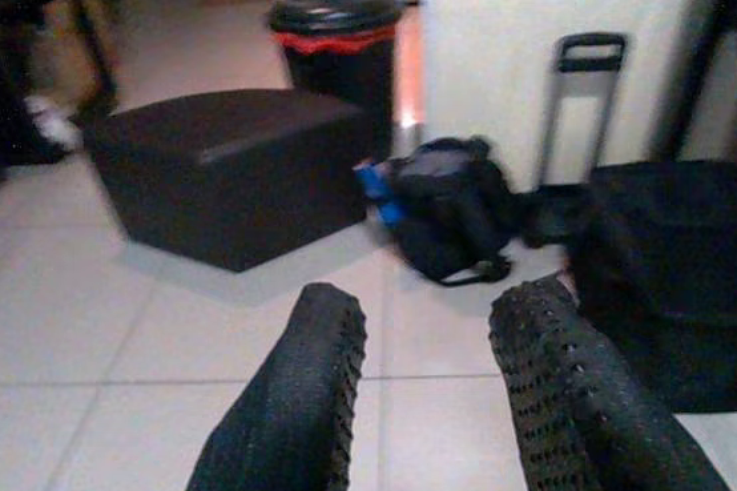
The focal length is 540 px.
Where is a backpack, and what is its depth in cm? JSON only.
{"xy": [456, 222], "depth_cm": 106.2}
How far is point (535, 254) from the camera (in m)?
1.254
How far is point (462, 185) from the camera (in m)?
1.024
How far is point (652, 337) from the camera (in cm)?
83.9
